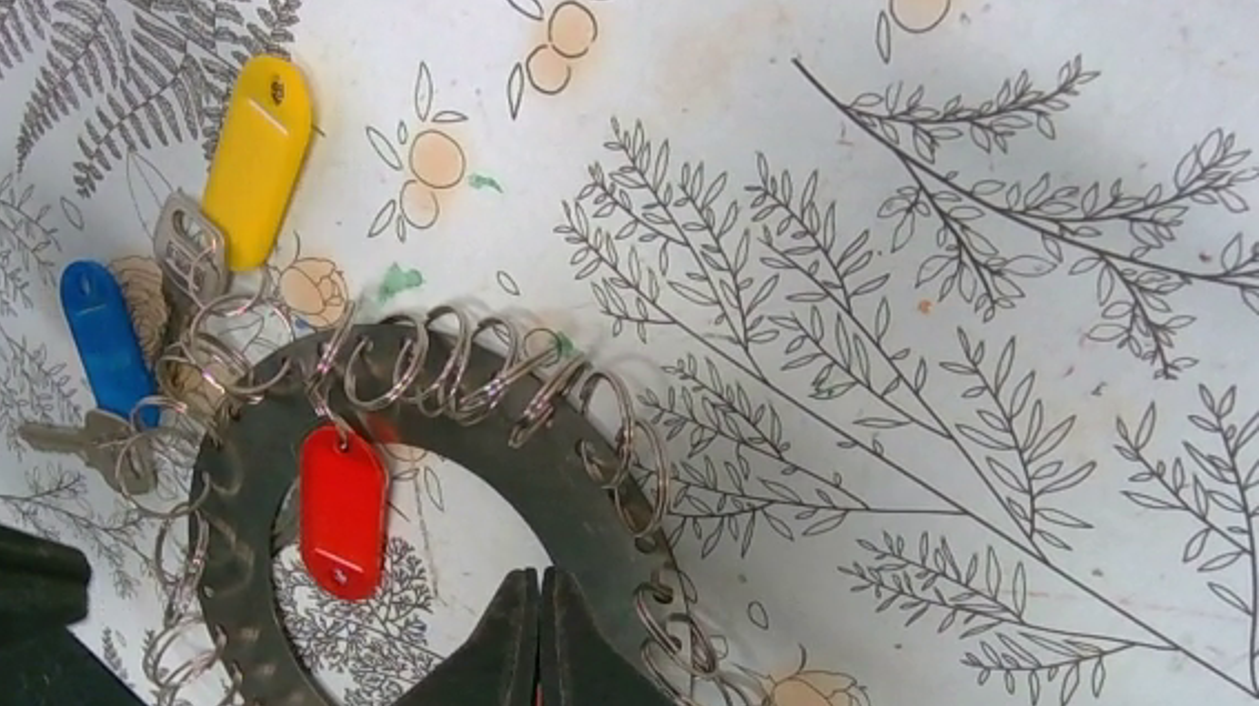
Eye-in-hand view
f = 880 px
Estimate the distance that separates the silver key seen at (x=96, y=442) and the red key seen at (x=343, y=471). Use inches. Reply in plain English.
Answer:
The distance separating the silver key seen at (x=96, y=442) and the red key seen at (x=343, y=471) is roughly 3.5 in.
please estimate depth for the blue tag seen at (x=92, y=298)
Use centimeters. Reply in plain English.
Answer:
Relative to the camera, the blue tag seen at (x=92, y=298) sits at a depth of 22.3 cm.
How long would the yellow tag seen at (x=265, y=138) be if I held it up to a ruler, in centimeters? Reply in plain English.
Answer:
From one end to the other, the yellow tag seen at (x=265, y=138) is roughly 4.5 cm.
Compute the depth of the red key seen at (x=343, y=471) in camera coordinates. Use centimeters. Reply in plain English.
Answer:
Along the camera's viewing axis, the red key seen at (x=343, y=471) is 20.4 cm out.
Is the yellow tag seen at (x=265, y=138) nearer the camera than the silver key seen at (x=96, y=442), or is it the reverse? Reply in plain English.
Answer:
Between the yellow tag seen at (x=265, y=138) and the silver key seen at (x=96, y=442), the one closer to the camera is the yellow tag.
